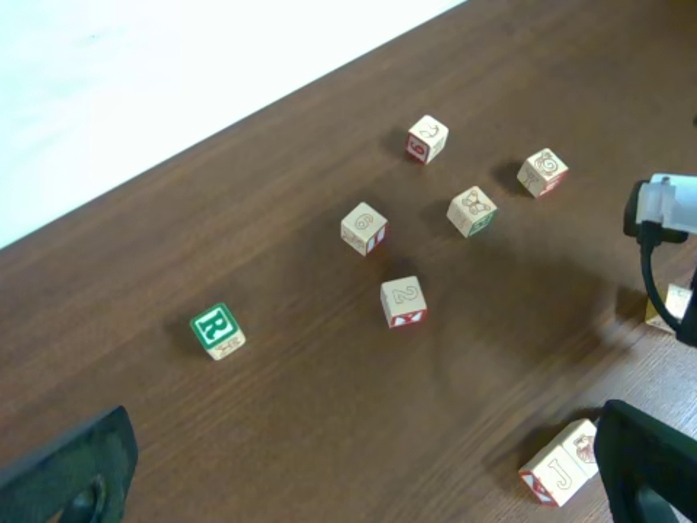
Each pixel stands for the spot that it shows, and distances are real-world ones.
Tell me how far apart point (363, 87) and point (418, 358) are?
0.315m

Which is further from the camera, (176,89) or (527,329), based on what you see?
(176,89)

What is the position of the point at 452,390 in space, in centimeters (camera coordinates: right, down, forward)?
(8.5, 10.5, 38.3)

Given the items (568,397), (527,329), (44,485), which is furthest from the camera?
(527,329)

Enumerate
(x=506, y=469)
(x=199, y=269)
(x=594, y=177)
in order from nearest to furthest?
(x=506, y=469) → (x=199, y=269) → (x=594, y=177)

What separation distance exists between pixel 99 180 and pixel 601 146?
0.518 metres

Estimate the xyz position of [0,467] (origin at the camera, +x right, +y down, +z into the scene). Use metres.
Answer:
(-0.259, 0.154, 0.360)

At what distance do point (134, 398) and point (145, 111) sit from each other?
0.251 metres

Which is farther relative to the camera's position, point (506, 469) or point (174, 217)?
point (174, 217)

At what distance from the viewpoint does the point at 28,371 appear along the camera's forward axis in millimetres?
392

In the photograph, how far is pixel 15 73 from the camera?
34.3 centimetres

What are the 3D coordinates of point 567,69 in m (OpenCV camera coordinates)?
(0.264, -0.232, 0.555)

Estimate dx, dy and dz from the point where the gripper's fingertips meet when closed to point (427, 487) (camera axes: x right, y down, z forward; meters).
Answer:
(0.056, 0.136, 0.255)

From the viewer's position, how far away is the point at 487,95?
1.751 ft

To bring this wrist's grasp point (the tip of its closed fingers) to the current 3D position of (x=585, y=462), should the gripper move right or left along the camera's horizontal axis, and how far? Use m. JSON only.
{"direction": "right", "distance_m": 0.168}

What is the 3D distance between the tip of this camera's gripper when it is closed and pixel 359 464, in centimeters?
29.0

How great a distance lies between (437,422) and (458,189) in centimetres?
22.8

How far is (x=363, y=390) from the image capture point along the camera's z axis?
38.4 cm

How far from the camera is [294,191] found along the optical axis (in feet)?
1.551

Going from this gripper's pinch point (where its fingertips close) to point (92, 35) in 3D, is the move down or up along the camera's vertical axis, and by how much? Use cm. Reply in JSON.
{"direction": "up", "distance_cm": 20.2}

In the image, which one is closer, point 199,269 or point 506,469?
point 506,469

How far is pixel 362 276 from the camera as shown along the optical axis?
430 millimetres

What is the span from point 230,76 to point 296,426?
13.08 inches

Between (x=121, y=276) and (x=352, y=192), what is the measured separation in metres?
0.227

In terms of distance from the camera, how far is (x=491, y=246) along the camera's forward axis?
0.444 metres

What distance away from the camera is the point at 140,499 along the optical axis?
34.9 centimetres

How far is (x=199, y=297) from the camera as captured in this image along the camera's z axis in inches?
16.60
